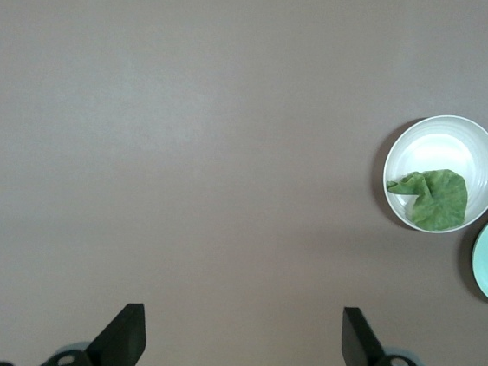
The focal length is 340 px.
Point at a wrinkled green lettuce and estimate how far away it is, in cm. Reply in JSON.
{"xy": [440, 205], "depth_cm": 57.0}
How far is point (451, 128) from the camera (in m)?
0.562
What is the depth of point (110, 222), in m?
0.596
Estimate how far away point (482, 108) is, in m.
0.568
